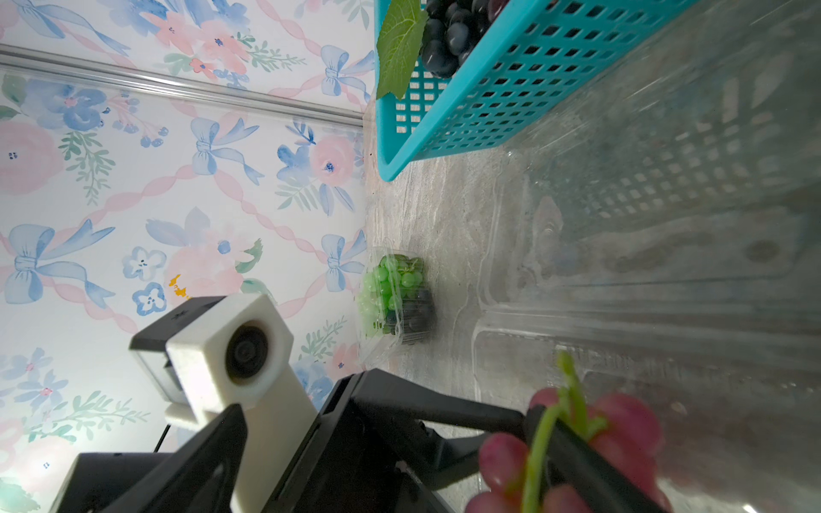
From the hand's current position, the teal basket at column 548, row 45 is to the right.
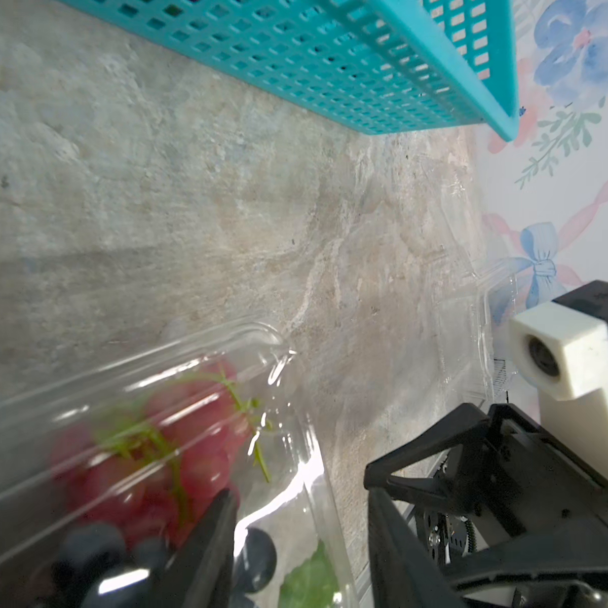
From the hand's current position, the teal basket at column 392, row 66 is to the right.
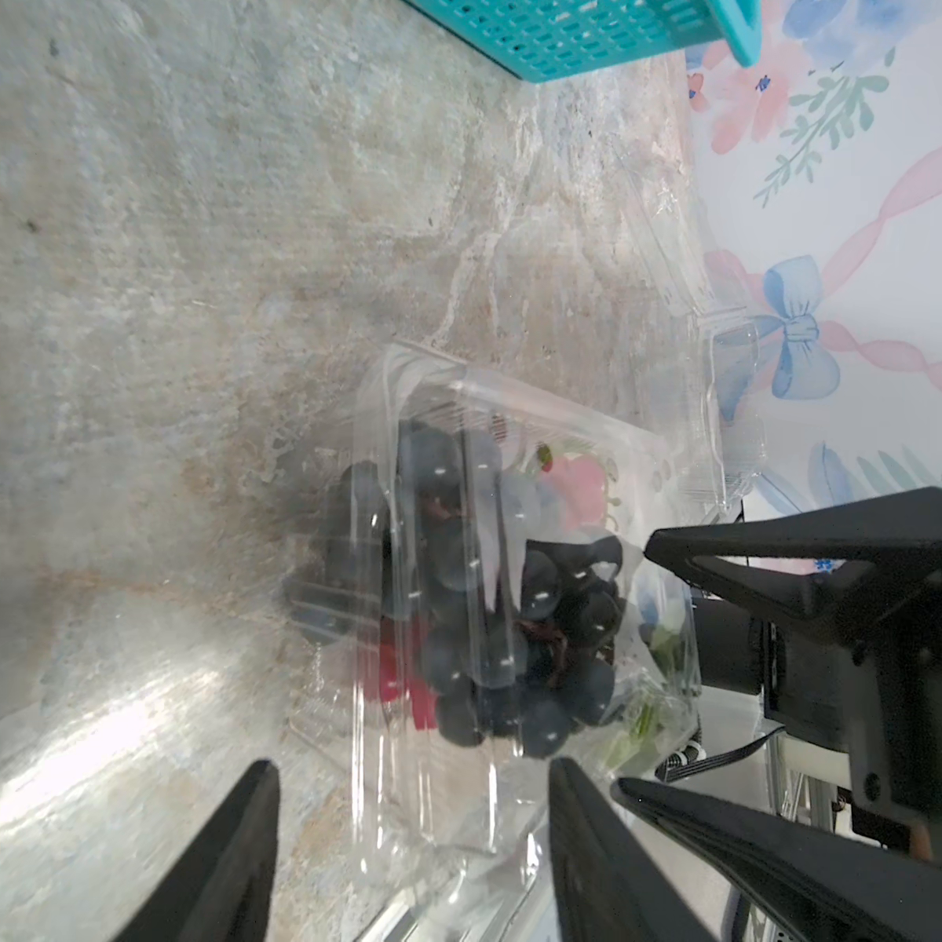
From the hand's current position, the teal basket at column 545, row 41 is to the right.
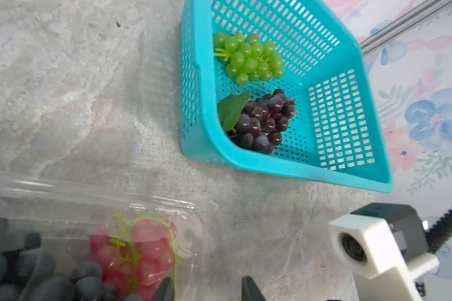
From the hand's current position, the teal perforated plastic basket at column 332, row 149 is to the right.
